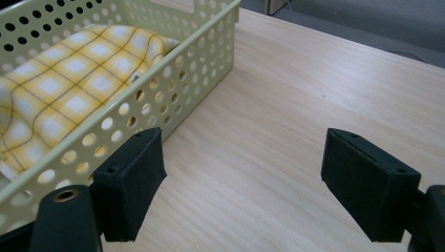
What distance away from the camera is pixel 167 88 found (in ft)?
0.617

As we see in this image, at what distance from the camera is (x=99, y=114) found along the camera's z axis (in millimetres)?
138

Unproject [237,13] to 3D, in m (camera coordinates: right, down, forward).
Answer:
(0.015, -0.109, 0.223)

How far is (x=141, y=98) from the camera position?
0.169 meters

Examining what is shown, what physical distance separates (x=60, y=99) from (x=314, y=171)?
0.774ft

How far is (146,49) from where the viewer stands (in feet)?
0.742

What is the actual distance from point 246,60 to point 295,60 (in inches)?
2.40

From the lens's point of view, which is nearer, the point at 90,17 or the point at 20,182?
the point at 20,182

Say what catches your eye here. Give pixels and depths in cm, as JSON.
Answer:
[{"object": "cloth", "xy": [67, 74], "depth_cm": 21.5}, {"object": "basket wall", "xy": [173, 89], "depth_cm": 19.6}]

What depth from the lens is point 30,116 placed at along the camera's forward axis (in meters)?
0.201

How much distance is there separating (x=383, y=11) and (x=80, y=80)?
1.938 m

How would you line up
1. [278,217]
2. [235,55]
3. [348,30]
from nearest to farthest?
[278,217], [235,55], [348,30]

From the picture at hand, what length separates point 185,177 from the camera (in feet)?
0.656

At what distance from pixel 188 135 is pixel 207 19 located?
135 mm

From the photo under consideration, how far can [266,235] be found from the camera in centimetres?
16.9

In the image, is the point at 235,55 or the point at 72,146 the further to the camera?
the point at 235,55

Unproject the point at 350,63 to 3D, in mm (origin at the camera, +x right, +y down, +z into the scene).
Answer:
(154, -75, 273)

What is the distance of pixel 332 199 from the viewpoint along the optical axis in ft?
0.595
